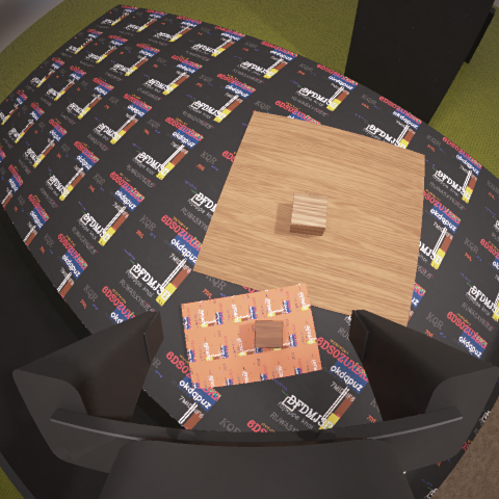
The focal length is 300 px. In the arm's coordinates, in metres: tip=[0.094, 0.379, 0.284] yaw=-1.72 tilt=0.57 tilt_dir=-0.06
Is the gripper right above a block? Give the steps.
Block: pixel (268, 334)
Going straight down, the gripper lands at: (267, 335)
Error right in the picture ~ 0.001 m
Error up in the picture ~ 0.001 m
Picture right, in the arm's axes = (cos(yaw), sin(yaw)) = (cos(-1.72), sin(-1.72)) = (-0.149, -0.989)
Picture up, in the arm's axes = (-sin(yaw), cos(yaw)) = (0.989, -0.149)
Move = error right * picture right + error up * picture up = 0.001 * (-0.149, -0.989) + 0.001 * (0.989, -0.149) = (0.001, -0.001) m
Goal = tip + move = (0.094, 0.379) + (0.001, -0.001) = (0.095, 0.378) m
Length of the move = sqrt(0.001**2 + (-0.001)**2) = 0.001 m
Lined up (within 0.02 m)? 0.001 < 0.02, so yes
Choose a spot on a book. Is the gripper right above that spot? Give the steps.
Book: pixel (233, 337)
Going straight down, the gripper lands at: (267, 335)
Error right in the picture ~ -0.054 m
Error up in the picture ~ -0.003 m
Picture right, in the arm's axes = (cos(yaw), sin(yaw)) = (cos(-1.72), sin(-1.72)) = (-0.149, -0.989)
Picture up, in the arm's axes = (-sin(yaw), cos(yaw)) = (0.989, -0.149)
Move = error right * picture right + error up * picture up = -0.054 * (-0.149, -0.989) + (-0.003) * (0.989, -0.149) = (0.005, 0.054) m
Goal = tip + move = (0.094, 0.379) + (0.005, 0.054) = (0.099, 0.433) m
Length of the move = sqrt(0.005**2 + 0.054**2) = 0.054 m
Lined up (within 0.02 m)? 0.054 >= 0.02, so no
